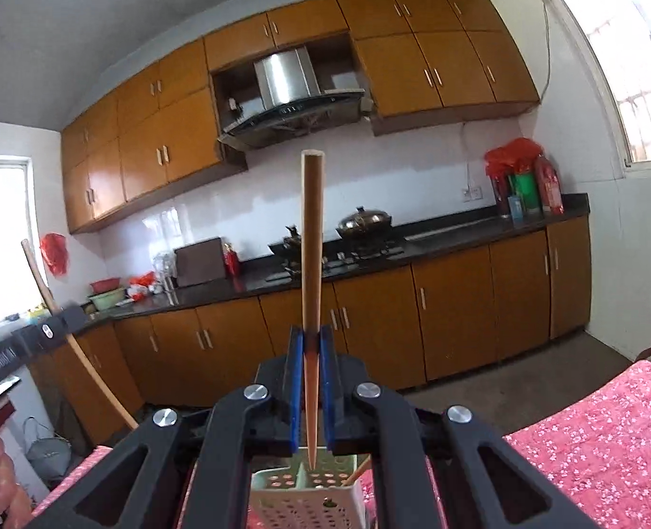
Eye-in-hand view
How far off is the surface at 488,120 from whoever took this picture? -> Approx. 1679mm
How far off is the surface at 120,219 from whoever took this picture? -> Approx. 2018mm
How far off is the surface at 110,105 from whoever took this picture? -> Approx. 1549mm
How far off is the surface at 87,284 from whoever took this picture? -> Approx. 1925mm
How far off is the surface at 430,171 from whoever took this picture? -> Approx. 1791mm
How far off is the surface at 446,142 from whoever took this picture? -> Approx. 1747mm
